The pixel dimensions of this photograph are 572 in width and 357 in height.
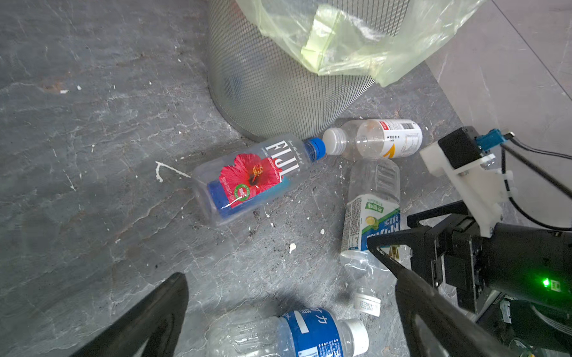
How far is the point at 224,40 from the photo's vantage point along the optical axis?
0.747ft

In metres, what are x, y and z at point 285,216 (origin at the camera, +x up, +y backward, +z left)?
(-0.048, -0.298, 0.000)

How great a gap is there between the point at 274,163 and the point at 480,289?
0.216 m

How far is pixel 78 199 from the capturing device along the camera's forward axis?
0.224 m

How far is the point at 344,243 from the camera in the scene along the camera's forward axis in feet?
0.990

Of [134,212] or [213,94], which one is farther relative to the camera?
[213,94]

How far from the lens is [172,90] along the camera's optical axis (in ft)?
0.979

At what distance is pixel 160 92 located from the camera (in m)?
0.291

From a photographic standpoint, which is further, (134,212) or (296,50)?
(134,212)

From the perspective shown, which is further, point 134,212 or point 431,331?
point 134,212

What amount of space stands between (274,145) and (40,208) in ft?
0.756

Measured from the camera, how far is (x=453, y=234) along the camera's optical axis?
184mm

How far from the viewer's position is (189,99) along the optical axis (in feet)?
0.994

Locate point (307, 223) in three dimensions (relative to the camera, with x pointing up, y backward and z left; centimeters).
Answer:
(-5.9, -30.6, -3.1)

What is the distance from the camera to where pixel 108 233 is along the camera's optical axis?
8.82 inches

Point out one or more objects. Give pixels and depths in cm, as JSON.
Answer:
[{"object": "blue-label bottle", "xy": [304, 339], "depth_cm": 20.2}, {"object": "white-label bottle", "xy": [380, 138], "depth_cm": 33.8}, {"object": "Fiji bottle", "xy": [252, 179], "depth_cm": 22.7}, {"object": "loose white cap", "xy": [367, 301], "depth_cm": 26.0}, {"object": "crushed green-and-blue-label bottle", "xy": [371, 214], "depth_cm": 28.0}]

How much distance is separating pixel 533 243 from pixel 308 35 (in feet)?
0.744

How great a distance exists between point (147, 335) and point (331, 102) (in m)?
0.236
